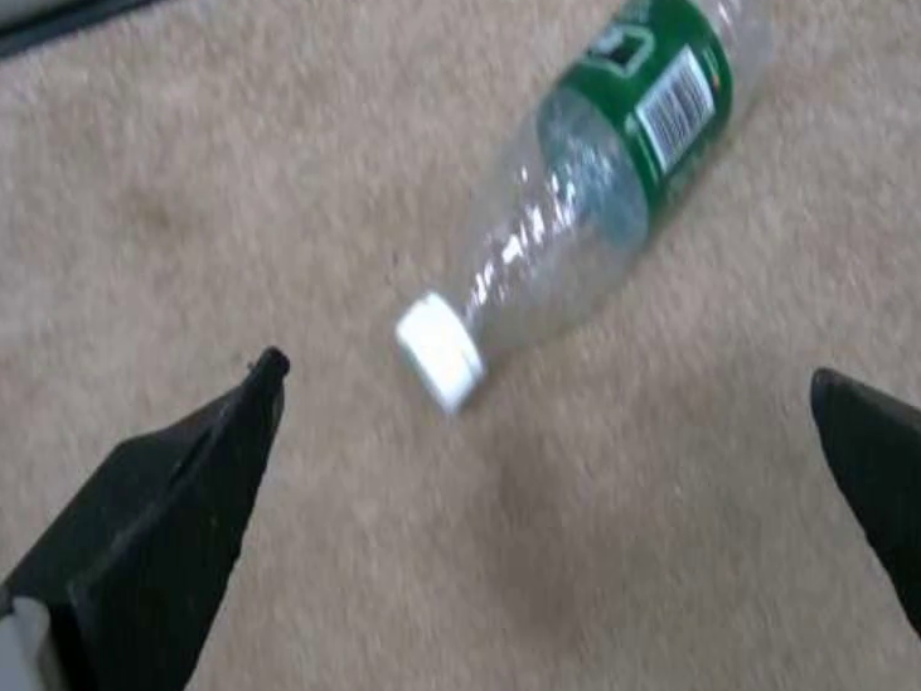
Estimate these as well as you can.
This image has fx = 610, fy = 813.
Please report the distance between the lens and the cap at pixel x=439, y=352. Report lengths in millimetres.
217
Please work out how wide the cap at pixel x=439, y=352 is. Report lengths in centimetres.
2.1
